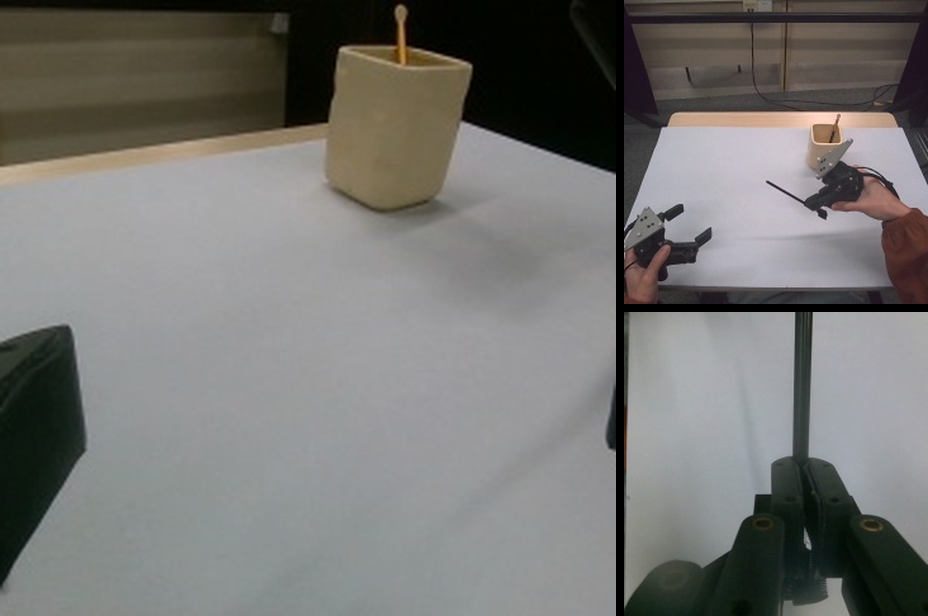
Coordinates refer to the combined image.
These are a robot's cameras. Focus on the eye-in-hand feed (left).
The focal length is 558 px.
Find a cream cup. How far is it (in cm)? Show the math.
Pixel: (396, 124)
Edges: (380, 210), (405, 65)
Size in pixels = sqrt((405 - 380)^2 + (210 - 65)^2) = 147 px
Real size: about 10.5 cm
Distance = focal length * real size / size in pixels = 558 * 10.5 / 147 = 39.9 cm
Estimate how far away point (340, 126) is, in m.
0.430
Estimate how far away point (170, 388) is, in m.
0.250
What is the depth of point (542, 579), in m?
0.190
